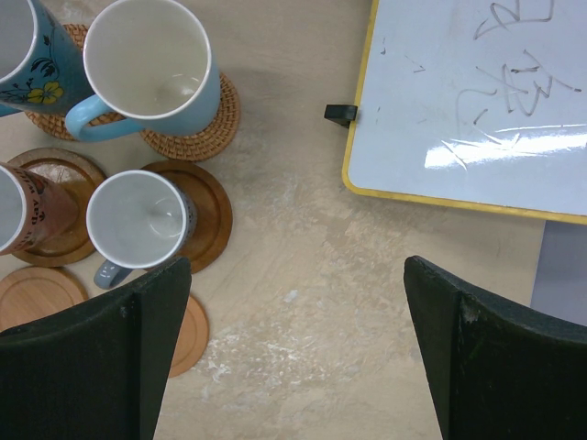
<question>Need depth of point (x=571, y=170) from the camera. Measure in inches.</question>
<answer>Around 9.8 inches.</answer>
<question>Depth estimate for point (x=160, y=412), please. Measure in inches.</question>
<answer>Estimated at 13.6 inches.</answer>
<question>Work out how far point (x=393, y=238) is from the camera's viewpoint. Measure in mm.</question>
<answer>About 362 millimetres.</answer>
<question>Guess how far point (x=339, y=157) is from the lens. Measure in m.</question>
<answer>Point (x=339, y=157) sits about 0.357 metres away.</answer>
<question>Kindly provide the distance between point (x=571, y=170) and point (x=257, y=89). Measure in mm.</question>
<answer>Roughly 270 millimetres in a straight line.</answer>
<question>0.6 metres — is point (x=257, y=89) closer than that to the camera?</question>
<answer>yes</answer>
